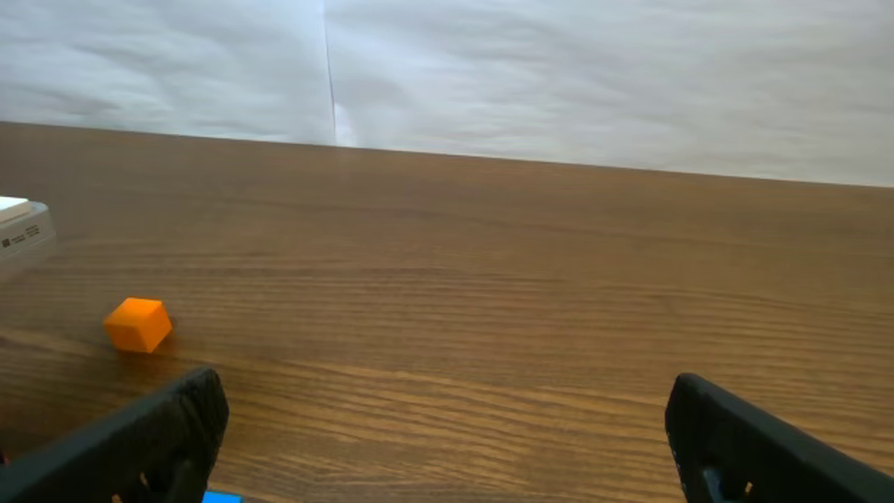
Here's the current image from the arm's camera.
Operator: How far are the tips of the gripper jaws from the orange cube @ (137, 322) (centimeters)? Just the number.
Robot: 30.0
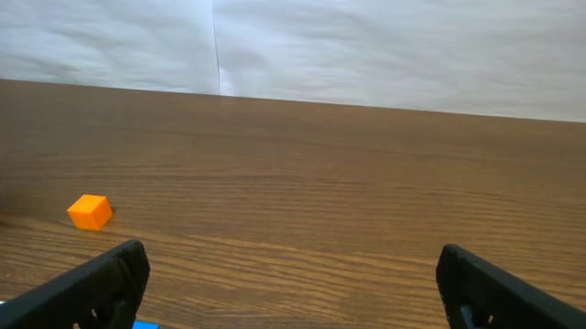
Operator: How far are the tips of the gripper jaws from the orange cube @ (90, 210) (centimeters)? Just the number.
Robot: 29.9
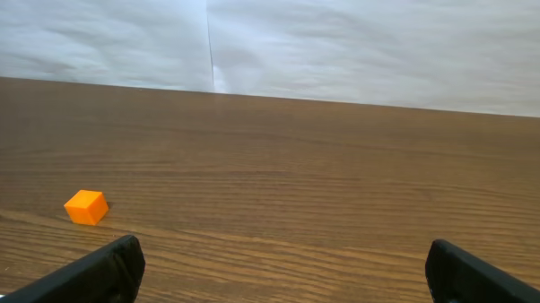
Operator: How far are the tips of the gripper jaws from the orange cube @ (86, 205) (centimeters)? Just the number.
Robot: 29.9
